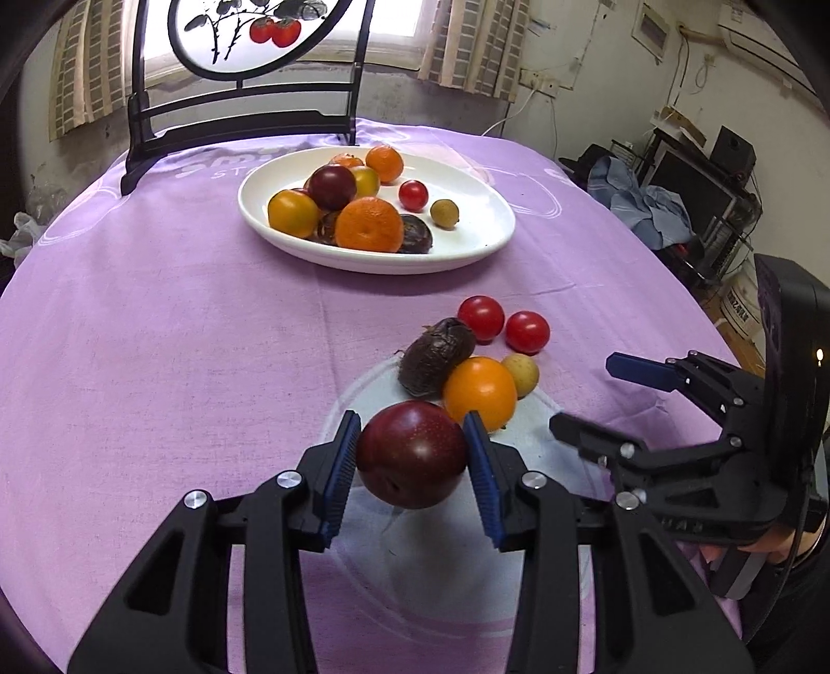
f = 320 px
Input: The dark red plum at pixel (411, 453): how wide in cm? A rough figure will do.
Output: 4 cm
Input: What's the camera depth reading for the dark red plum at pixel (411, 453) in cm? A rough figure will do.
Output: 10 cm
